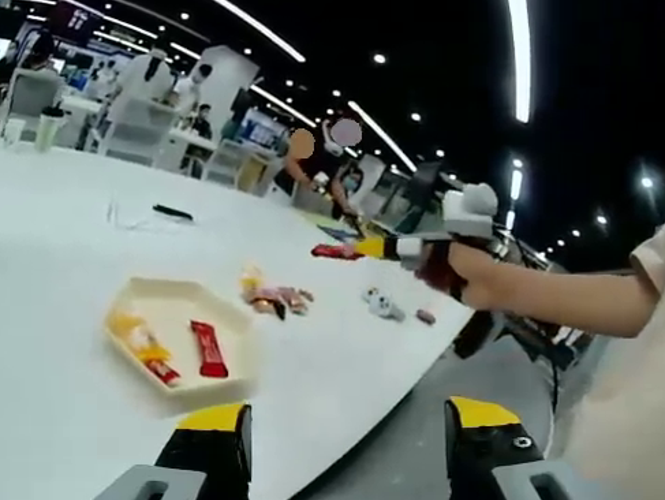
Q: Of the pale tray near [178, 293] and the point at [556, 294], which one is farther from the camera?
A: the pale tray near [178, 293]
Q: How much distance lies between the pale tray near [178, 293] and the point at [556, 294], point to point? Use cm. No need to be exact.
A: 51 cm
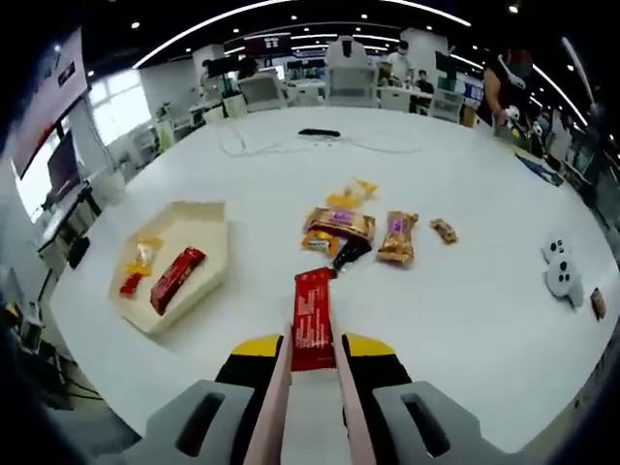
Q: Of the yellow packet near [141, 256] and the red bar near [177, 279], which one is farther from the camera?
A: the yellow packet
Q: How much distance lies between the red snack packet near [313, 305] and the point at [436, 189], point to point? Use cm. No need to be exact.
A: 24 cm
